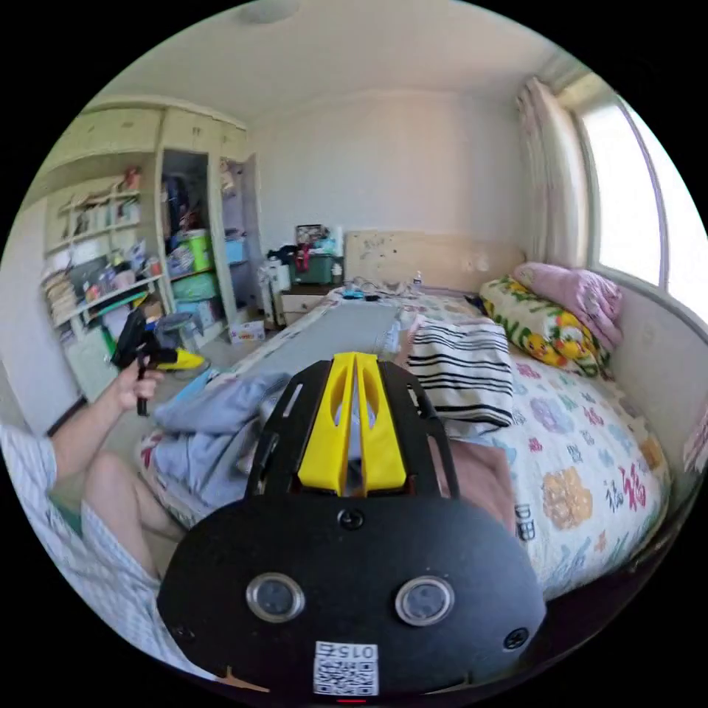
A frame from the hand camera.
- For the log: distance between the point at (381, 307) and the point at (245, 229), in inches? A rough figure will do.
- about 115in
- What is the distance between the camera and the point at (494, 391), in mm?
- about 553mm
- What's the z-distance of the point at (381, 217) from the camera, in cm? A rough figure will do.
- about 246cm
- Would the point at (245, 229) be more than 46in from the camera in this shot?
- yes
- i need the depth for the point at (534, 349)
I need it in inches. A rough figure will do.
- about 43in
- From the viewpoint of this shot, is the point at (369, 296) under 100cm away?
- no
